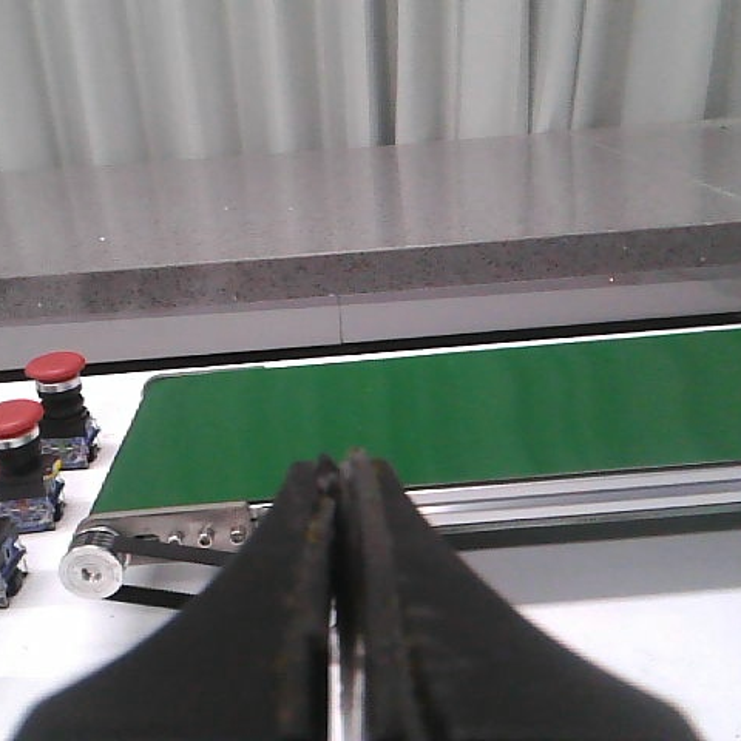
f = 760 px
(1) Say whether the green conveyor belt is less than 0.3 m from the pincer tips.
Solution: No
